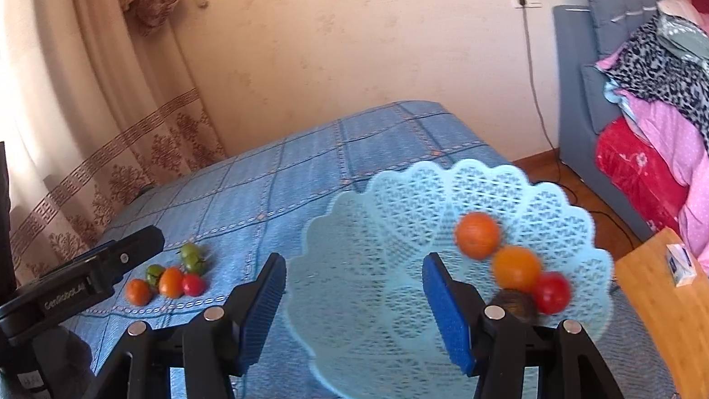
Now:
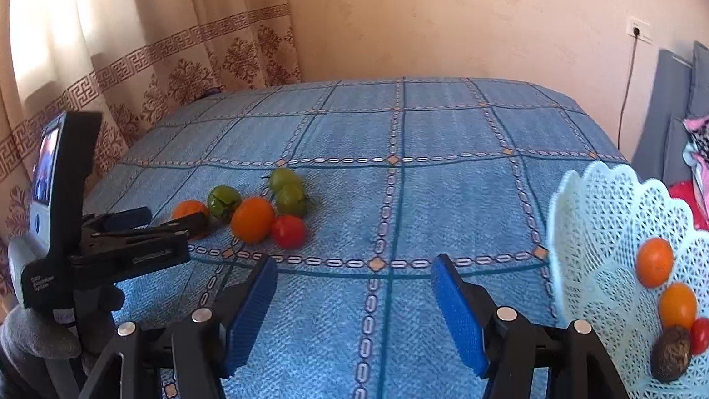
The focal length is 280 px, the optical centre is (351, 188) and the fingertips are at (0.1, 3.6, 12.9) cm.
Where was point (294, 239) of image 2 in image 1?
[195, 288]
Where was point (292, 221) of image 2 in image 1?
[192, 278]
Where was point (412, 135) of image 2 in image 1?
[277, 192]
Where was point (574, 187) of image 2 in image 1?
[352, 203]
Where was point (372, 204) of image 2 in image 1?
[243, 254]
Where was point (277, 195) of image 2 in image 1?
[185, 263]
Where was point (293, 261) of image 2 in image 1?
[198, 304]
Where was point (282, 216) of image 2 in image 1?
[186, 276]
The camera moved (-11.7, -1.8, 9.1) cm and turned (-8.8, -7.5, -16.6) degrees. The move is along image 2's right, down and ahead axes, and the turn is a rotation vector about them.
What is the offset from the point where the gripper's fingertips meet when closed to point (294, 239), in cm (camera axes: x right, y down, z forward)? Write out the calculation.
Same point in image 1: (195, 288)
Lens distortion: too large to triangulate
Depth by eye ≈ 21.1 cm
Right of the camera = (x - centre x) × depth / focal length = (294 - 351) × 21.1 / 280 = -4.3 cm
Down from the camera = (y - centre y) × depth / focal length = (239 - 188) × 21.1 / 280 = 3.8 cm
Offset = (right, down, depth) - fingertips = (-4.3, 3.8, 21.1) - (0.1, 3.6, 12.9) = (-4.4, 0.2, 8.2) cm
Between the fingers? no
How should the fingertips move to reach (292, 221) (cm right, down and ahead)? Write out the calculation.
Same point in image 1: (192, 278)
Lens distortion: too large to triangulate
Depth by eye ≈ 21.5 cm
Right of the camera ≈ -4.7 cm
Down from the camera ≈ 2.6 cm
Offset = (right, down, depth) - fingertips = (-4.7, 2.6, 21.5) - (0.1, 3.6, 12.9) = (-4.8, -1.0, 8.6) cm
Between the fingers? no
